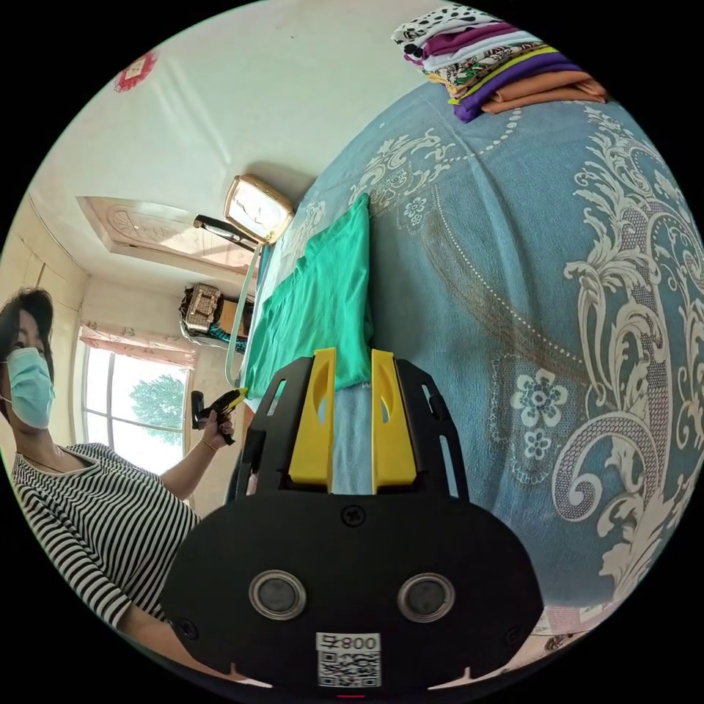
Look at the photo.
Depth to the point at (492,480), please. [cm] 11.1 centimeters
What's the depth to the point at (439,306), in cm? 18.5 centimeters
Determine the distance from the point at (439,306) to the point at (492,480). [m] 0.157 meters
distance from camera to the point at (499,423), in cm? 12.0 centimeters
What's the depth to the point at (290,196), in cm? 79.4 centimeters
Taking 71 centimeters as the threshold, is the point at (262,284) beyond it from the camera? yes
